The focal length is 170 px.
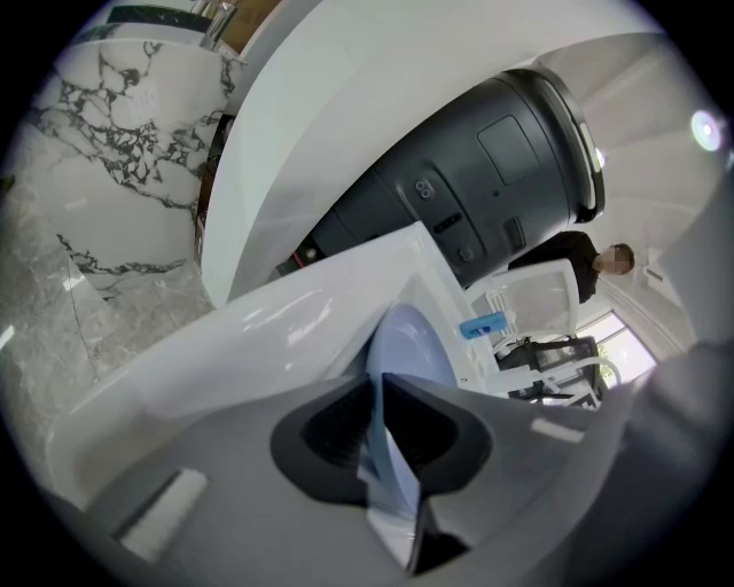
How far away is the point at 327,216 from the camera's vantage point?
0.51m

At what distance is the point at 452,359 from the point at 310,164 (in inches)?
18.23

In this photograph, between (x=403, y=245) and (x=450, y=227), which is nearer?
(x=403, y=245)

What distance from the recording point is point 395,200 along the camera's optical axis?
439 millimetres

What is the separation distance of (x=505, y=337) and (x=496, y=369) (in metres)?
0.55

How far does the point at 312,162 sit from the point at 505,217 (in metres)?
0.49

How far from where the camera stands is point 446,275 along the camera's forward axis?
358 mm

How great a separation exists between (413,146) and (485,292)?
2.069 feet

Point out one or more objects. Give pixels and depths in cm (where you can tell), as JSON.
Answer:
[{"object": "dark machine", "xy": [483, 184], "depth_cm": 35.2}, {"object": "plate", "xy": [403, 355]}]

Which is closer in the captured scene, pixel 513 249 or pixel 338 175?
pixel 338 175

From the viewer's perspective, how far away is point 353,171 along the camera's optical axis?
1.167 feet

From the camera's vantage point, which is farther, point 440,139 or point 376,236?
point 376,236

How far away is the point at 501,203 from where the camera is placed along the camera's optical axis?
36.5cm

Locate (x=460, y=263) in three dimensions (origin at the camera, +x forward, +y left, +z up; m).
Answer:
(0.506, -0.286, 0.091)

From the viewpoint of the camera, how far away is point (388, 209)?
0.46 metres

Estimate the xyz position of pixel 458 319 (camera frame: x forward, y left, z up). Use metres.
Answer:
(0.346, -0.190, -0.060)

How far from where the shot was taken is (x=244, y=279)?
46.4 centimetres

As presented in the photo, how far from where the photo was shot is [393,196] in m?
0.43
